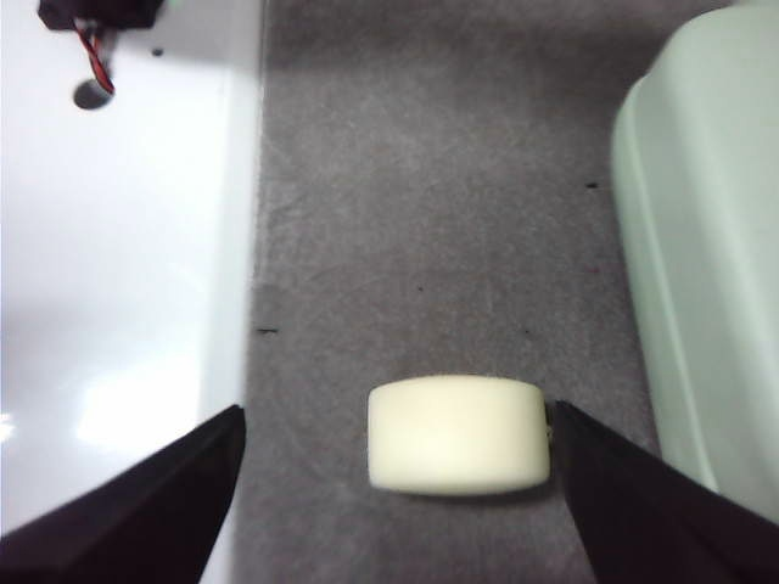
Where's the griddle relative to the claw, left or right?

Right

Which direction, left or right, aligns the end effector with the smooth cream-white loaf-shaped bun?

Right

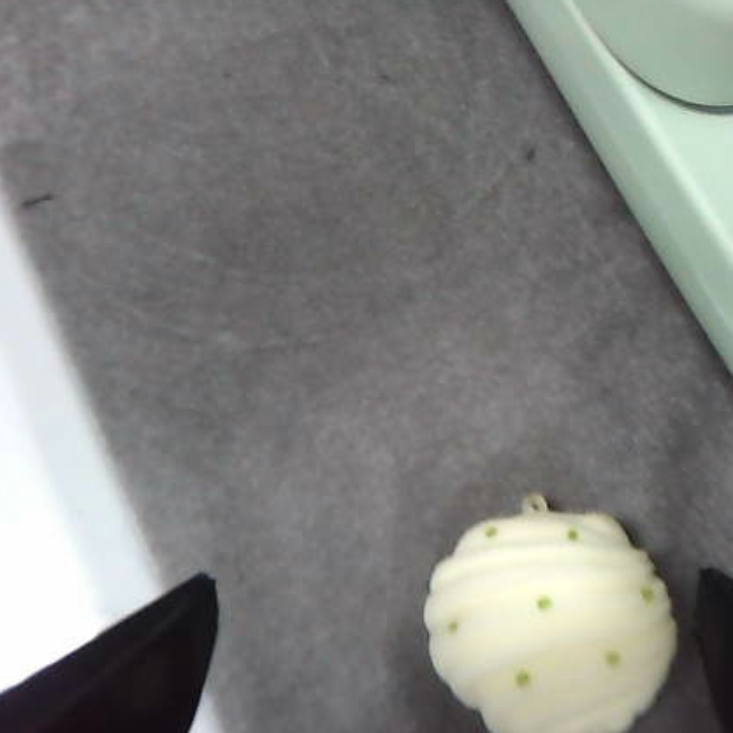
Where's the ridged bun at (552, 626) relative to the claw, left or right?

Right

